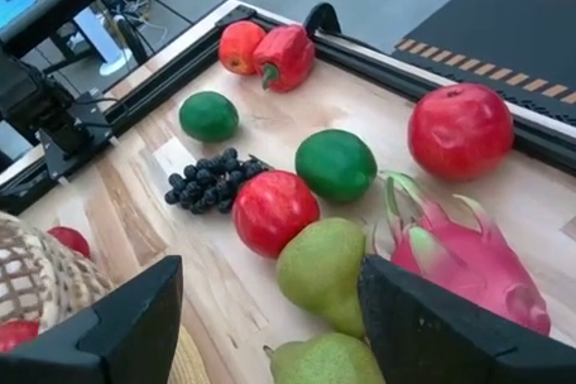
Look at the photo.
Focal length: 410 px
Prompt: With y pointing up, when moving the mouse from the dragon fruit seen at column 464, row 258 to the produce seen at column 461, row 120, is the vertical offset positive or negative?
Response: positive

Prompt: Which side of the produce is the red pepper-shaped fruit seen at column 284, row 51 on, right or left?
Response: left

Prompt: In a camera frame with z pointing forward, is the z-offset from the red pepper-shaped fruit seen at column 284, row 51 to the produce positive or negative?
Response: negative

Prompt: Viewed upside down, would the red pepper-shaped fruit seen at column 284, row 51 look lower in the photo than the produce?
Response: yes

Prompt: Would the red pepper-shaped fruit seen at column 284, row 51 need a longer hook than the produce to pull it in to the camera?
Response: yes

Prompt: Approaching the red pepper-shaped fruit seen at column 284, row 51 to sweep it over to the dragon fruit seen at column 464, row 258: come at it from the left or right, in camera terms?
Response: left

